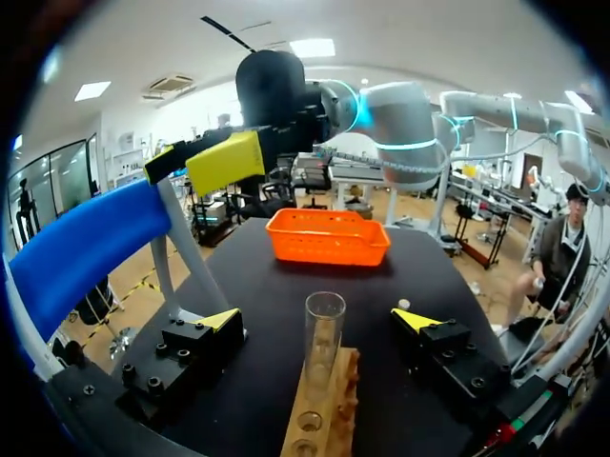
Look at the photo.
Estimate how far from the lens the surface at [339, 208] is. 76.0 inches
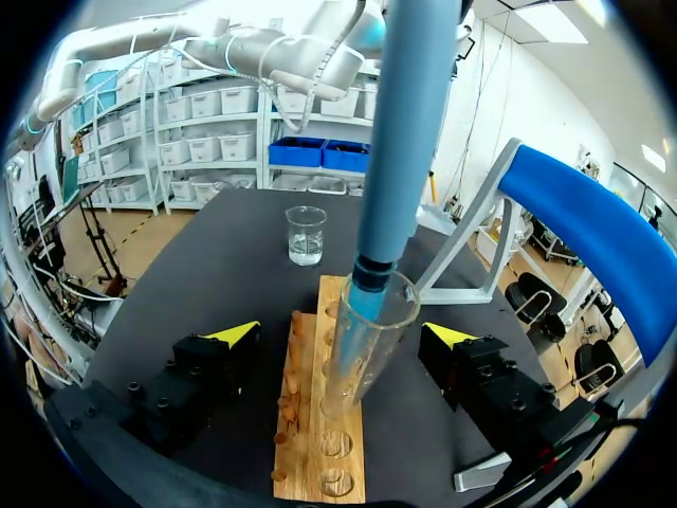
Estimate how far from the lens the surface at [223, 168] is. 73.2 inches
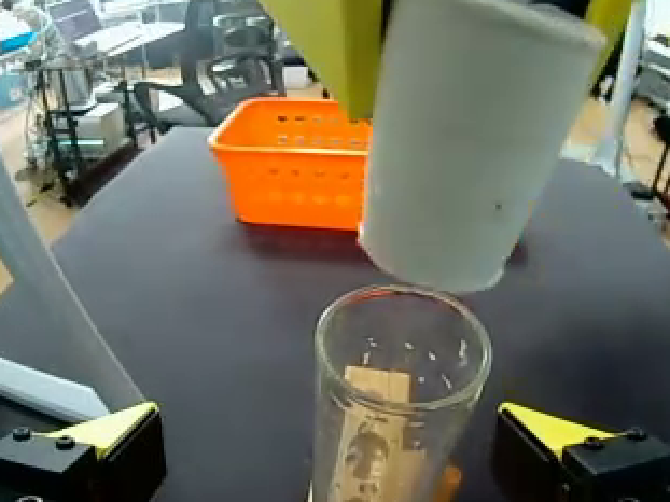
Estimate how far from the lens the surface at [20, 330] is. 12.6 inches
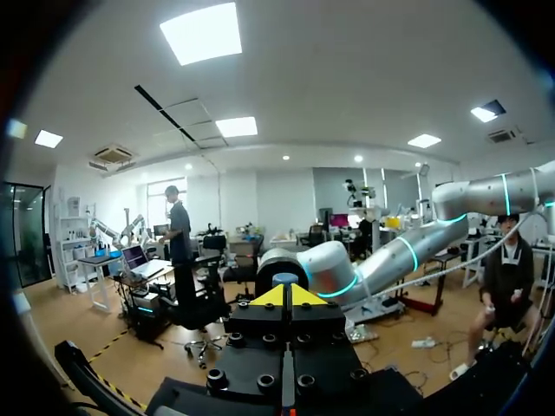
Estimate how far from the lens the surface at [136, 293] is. 64.3 inches
